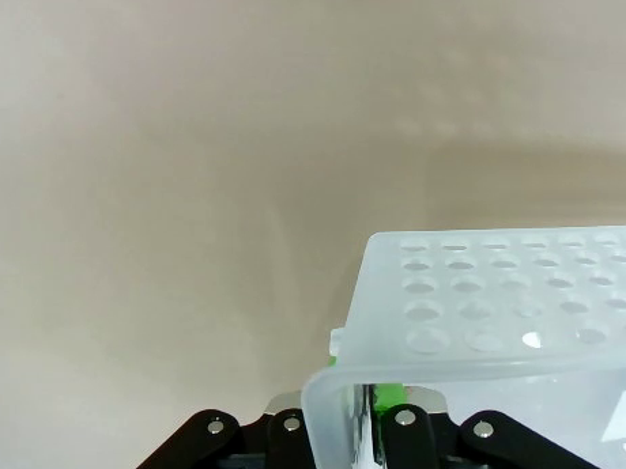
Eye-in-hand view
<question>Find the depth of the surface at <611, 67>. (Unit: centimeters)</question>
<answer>The surface at <611, 67> sits about 12.8 centimeters away.</answer>
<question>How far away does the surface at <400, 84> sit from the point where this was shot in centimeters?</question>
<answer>Looks like 14.6 centimeters.</answer>
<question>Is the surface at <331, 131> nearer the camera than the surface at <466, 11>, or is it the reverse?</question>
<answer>I'd say the surface at <466, 11>.</answer>
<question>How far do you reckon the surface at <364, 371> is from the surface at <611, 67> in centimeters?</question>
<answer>Around 12.0 centimeters, point to point.</answer>
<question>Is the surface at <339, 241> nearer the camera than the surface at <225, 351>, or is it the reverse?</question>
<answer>The surface at <339, 241> is nearer.</answer>
